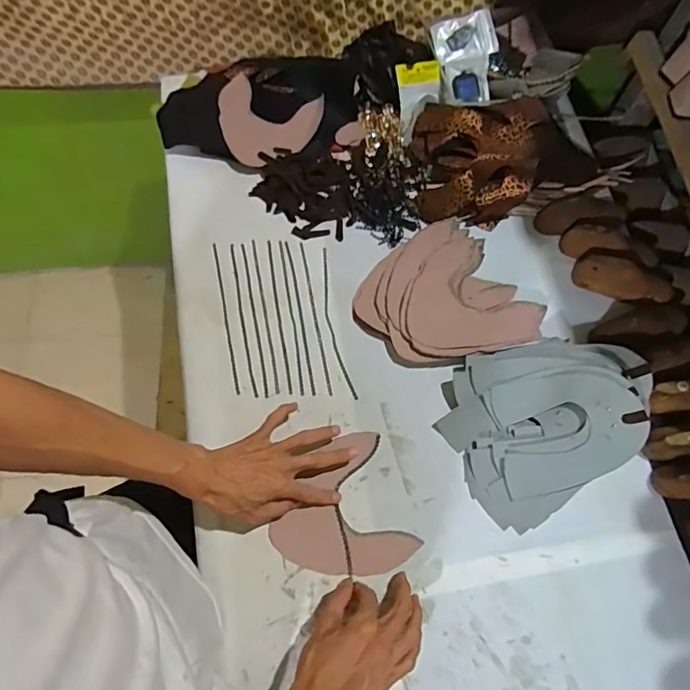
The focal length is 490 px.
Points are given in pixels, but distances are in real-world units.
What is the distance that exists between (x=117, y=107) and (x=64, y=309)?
840 mm

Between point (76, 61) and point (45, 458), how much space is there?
2.890 ft

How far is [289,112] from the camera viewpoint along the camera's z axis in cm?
81.5

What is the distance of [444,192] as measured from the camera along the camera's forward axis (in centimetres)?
73.6

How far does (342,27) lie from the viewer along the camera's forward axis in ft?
3.036

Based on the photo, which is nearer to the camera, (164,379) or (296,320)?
(296,320)

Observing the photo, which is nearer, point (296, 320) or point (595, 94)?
point (296, 320)

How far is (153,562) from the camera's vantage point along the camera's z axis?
19.44 inches

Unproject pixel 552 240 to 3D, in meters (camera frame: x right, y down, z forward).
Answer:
(0.318, -0.160, 0.759)

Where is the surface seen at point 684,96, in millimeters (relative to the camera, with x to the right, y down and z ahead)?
(465, -340, 676)

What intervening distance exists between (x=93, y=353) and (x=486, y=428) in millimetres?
1429

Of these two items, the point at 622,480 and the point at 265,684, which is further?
the point at 622,480

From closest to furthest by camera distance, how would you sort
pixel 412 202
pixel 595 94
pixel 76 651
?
1. pixel 76 651
2. pixel 412 202
3. pixel 595 94

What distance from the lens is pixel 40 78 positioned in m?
0.947

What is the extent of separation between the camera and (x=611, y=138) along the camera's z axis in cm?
84.1

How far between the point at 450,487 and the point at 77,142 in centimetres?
113.3

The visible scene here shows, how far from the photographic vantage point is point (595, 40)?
1.026 m

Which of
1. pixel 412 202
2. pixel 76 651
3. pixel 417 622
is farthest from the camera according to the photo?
pixel 412 202

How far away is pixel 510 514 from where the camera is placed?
595 mm

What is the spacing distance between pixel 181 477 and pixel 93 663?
0.210 meters

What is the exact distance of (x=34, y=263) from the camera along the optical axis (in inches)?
62.36

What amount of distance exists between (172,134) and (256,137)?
0.463ft

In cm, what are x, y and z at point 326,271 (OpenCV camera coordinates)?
(-2.7, -11.1, 74.0)
